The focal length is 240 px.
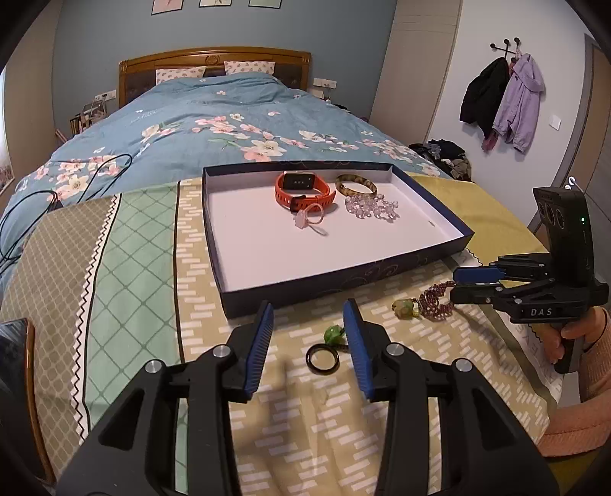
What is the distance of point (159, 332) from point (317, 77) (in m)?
2.56

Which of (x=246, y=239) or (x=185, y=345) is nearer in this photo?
(x=185, y=345)

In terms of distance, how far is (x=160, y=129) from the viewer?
1.939 ft

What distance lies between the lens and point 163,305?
150 millimetres

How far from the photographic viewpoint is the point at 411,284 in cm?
21.2

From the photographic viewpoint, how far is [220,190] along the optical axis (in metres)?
0.27

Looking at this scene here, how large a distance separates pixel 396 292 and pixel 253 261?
0.13 m

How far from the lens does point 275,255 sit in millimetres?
210

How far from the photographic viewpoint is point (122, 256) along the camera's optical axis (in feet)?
0.57

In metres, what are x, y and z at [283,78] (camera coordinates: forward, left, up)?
(1.732, 0.220, 1.529)

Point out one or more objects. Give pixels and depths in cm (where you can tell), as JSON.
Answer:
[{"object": "orange watch", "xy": [304, 189]}, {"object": "dark box lid", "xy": [344, 282], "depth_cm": 18.2}, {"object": "patterned cloth", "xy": [134, 286], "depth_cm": 15.4}, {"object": "maroon bead bracelet", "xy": [435, 301]}, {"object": "pink ring", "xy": [309, 218]}, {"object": "brown bangle", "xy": [356, 184]}]

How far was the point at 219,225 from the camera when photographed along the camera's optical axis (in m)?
0.23

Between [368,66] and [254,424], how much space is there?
2884mm

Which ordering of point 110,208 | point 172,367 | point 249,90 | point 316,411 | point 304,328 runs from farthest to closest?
point 249,90 → point 110,208 → point 304,328 → point 316,411 → point 172,367

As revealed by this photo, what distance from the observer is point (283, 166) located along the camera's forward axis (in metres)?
0.30

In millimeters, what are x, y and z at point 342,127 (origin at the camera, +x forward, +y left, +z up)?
(1007, -166, 562)

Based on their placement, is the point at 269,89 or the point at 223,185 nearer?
the point at 223,185

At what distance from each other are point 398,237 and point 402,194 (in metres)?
0.12
